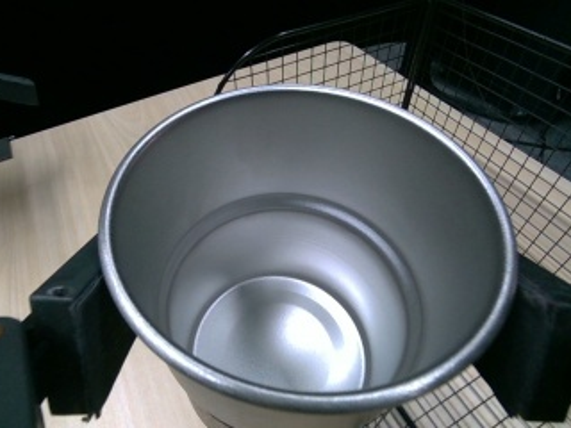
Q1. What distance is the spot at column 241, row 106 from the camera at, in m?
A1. 0.086 m.

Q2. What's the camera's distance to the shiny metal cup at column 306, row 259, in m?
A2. Close to 0.118 m.

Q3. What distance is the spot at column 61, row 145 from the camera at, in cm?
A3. About 44.8 cm from the camera.

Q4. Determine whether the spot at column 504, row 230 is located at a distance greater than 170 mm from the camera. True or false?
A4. False.

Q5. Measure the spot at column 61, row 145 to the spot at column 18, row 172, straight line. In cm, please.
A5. 5.8 cm or so.

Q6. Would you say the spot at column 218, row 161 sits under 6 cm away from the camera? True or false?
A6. False.

